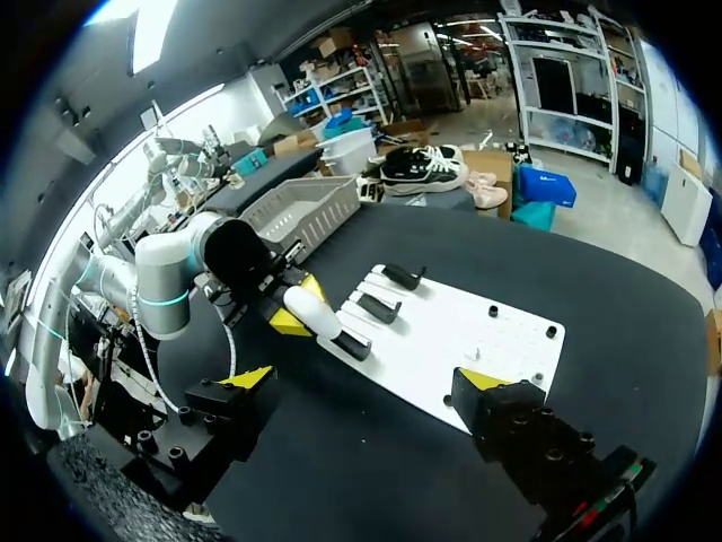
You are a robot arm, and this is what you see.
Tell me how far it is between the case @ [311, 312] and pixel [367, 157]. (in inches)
73.2 inches.
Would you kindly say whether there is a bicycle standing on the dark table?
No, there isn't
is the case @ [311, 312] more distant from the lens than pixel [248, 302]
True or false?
False.
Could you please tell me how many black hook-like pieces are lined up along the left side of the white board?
Three
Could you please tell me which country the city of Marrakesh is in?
Morocco
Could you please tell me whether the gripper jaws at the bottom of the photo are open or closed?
They are open
